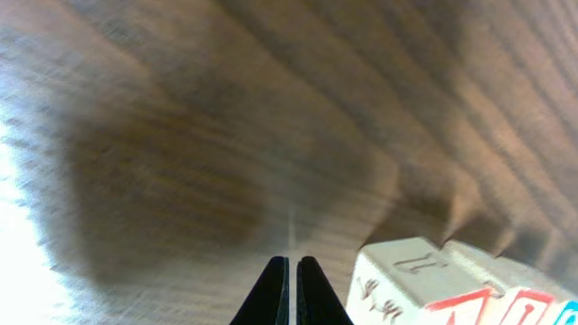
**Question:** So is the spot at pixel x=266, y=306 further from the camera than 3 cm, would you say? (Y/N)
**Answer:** Y.

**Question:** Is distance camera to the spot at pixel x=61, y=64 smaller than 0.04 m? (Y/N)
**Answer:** N.

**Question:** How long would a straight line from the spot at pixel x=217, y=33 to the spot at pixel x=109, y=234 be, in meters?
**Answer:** About 0.054 m.

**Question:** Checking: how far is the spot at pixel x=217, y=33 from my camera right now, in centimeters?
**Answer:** I'd say 7.7 cm.

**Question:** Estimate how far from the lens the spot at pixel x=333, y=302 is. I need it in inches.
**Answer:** It's about 2.7 in away.

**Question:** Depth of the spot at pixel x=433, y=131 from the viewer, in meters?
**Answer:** About 0.116 m from the camera.

